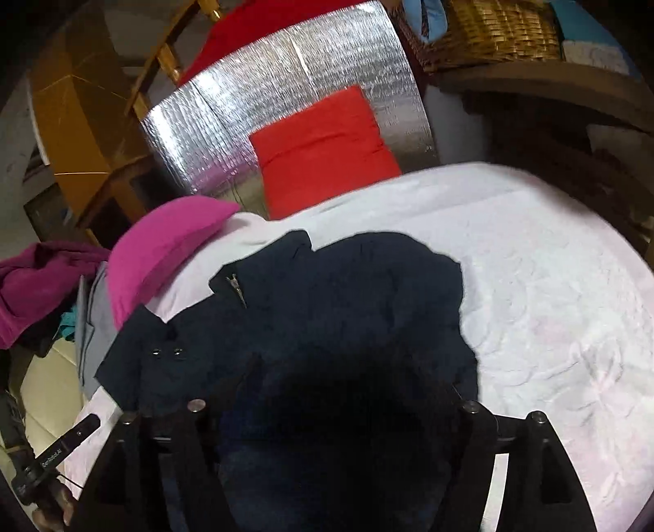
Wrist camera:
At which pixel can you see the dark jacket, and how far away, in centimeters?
[327, 303], 28 centimeters
